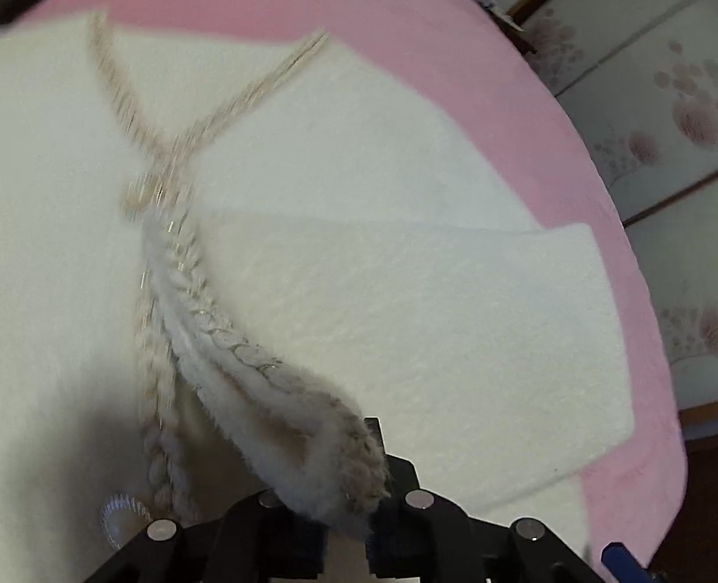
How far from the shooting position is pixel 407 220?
0.200 m

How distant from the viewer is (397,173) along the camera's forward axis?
21.6 centimetres

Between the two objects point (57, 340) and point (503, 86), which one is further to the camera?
point (503, 86)

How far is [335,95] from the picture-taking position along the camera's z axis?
0.224 meters

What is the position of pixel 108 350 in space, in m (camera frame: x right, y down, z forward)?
(-0.084, 0.017, 0.099)

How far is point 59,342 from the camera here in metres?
0.091

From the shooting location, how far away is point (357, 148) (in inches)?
8.24

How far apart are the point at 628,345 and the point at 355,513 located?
450 millimetres

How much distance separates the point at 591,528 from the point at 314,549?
0.275m

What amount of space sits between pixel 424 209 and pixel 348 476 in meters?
0.176

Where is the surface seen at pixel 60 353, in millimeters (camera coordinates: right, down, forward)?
(-100, 17, 90)

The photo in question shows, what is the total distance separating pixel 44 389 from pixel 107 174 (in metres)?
0.095

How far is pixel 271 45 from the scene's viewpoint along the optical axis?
223 millimetres

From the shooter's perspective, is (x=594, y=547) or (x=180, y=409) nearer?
(x=180, y=409)

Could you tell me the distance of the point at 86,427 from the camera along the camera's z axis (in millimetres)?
86

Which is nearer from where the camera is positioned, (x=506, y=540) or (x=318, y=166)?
(x=506, y=540)

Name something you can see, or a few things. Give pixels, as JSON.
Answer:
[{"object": "garment", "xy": [7, 270]}]

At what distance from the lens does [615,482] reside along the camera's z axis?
234 millimetres
